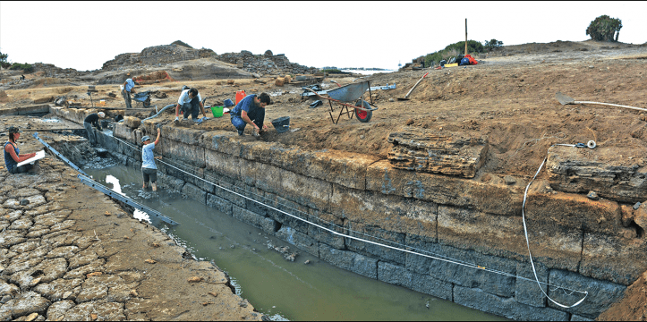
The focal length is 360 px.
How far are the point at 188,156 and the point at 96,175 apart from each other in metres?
3.86

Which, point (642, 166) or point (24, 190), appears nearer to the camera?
point (642, 166)

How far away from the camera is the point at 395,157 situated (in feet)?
15.0

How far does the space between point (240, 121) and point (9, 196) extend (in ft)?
13.5

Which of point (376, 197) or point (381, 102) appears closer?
point (376, 197)

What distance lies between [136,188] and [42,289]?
5629 millimetres

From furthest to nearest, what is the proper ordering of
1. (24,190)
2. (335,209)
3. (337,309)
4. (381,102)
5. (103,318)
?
(381,102) → (24,190) → (335,209) → (337,309) → (103,318)

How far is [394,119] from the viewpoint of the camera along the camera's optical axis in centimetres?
646

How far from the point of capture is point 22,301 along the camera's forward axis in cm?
355

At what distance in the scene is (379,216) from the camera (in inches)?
192

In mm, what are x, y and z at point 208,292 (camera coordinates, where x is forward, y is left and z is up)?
(3805, 1217, -1402)

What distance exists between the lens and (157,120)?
9703 mm

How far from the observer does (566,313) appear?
12.7 ft

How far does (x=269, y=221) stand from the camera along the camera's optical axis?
6.34 metres

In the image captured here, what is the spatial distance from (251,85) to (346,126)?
11.0 meters

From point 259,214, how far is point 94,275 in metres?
2.97

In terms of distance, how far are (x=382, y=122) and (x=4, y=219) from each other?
6.00 m

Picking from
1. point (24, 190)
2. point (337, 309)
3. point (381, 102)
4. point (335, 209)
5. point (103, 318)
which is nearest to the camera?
point (103, 318)

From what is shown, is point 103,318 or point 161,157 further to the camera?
point 161,157

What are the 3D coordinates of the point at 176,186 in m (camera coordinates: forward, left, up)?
(8.60, 3.52, -0.61)

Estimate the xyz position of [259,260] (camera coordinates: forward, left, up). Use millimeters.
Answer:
(5570, 988, -1552)

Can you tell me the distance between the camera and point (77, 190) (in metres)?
6.58

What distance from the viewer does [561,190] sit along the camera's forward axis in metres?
3.81
